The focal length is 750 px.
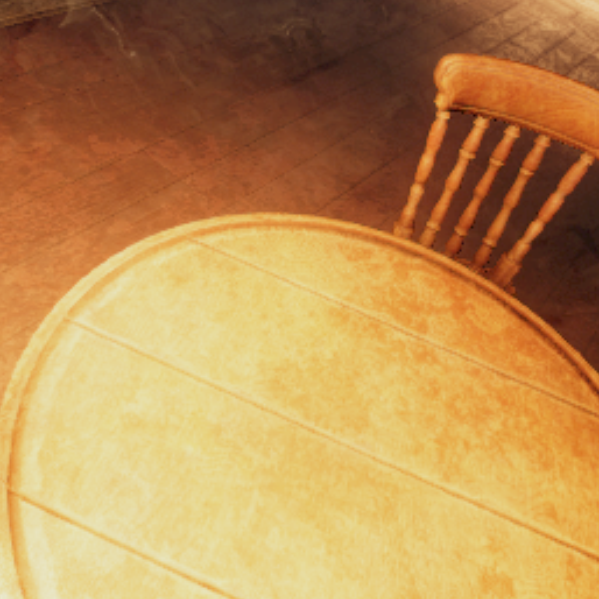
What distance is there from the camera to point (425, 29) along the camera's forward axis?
498 centimetres

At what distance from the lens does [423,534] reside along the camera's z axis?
144cm

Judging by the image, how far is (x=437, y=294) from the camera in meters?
1.90

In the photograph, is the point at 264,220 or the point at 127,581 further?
the point at 264,220

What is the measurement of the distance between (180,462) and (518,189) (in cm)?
138

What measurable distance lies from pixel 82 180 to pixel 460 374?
1.89 m

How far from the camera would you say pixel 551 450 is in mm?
1669

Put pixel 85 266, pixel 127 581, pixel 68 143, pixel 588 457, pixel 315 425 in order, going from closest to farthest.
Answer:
1. pixel 127 581
2. pixel 315 425
3. pixel 588 457
4. pixel 85 266
5. pixel 68 143

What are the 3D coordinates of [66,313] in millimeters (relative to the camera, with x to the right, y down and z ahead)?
(-482, 21, 1530)

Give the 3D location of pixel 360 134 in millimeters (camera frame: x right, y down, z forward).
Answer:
(311, -881, 3829)

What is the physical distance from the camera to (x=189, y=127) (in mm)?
3447

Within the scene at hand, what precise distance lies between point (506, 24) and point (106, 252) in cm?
399

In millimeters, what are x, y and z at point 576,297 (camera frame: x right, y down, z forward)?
(1231, -34, 3411)

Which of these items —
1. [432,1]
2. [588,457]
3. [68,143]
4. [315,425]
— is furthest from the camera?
[432,1]

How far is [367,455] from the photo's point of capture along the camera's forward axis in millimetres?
1520

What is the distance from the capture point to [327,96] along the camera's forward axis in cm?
399

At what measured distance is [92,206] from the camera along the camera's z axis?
2.91 m

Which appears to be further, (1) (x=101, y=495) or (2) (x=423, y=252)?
(2) (x=423, y=252)

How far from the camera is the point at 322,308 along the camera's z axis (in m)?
1.75

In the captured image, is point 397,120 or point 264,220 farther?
point 397,120

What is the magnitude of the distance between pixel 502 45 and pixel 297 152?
2408mm

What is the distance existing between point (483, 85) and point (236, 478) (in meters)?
1.27

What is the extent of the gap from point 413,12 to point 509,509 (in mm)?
4359
